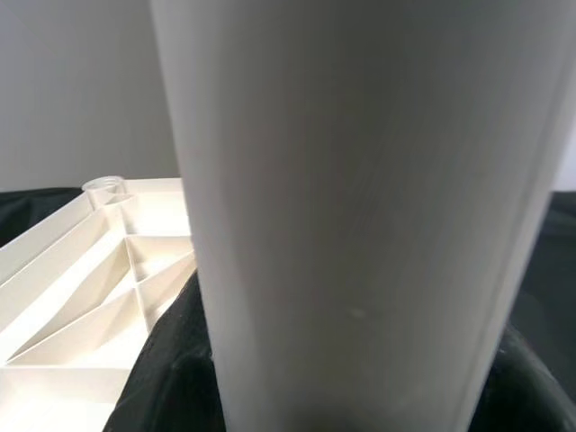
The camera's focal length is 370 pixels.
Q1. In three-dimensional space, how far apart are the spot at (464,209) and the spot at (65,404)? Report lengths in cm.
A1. Close to 24.7 cm.

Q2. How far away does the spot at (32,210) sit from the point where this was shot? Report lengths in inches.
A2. I'd estimate 16.7 in.

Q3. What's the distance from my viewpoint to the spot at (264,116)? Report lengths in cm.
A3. It's 4.5 cm away.

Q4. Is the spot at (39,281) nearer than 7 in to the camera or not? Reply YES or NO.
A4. NO

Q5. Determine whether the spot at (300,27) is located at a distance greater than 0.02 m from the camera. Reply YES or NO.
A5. YES

